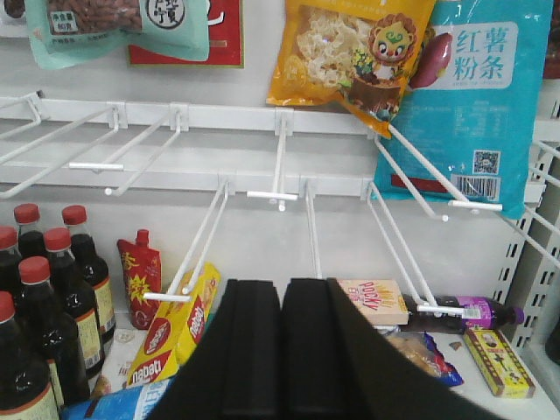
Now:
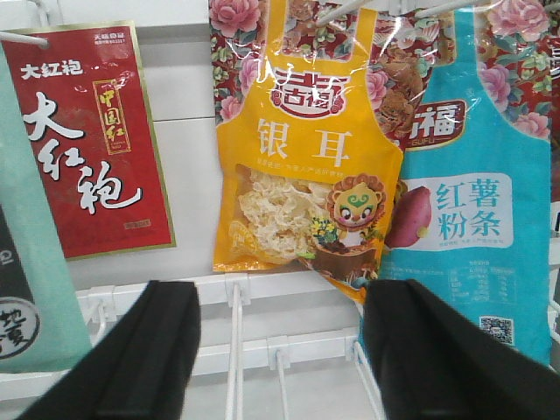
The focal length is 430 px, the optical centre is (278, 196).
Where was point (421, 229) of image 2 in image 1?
[440, 70]
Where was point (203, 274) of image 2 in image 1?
[258, 105]
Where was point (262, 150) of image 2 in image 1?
out of view
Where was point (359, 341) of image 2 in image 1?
[373, 181]
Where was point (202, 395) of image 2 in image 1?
[240, 218]
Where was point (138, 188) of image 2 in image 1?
[222, 12]
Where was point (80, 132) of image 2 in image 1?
out of view
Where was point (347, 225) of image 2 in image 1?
[382, 59]
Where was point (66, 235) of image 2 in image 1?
hidden
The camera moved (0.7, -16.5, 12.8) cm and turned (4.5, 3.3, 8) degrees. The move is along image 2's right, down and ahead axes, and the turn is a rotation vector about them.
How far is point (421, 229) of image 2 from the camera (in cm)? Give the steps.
Match in image 1: (440, 70)
Lens distortion: small
Corrected for the turn = (440, 70) rotated by (-4.5, -3.3, -8) degrees = (393, 89)
Disparity in y = 89 - 229 = -140 px
Pixels from centre = 89 - 196 = -107 px
Depth = (focal length × move down - pixels from centre × move ahead) / disparity = (430 × (-16.5) - (-107) × 12.8) / (-140) = (-7095 - (-1369.6)) / (-140) = -5725.4 / (-140) = 40.9 cm
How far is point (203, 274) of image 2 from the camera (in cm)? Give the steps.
Match in image 1: (258, 105)
Lens distortion: small
Corrected for the turn = (258, 105) rotated by (-4.5, -3.3, -8) degrees = (224, 145)
Disparity in y = 145 - 274 = -129 px
Pixels from centre = 145 - 196 = -51 px
Depth = (focal length × move down - pixels from centre × move ahead) / disparity = (430 × (-16.5) - (-51) × 12.8) / (-129) = (-7095 - (-652.8)) / (-129) = -6442.2 / (-129) = 49.9 cm
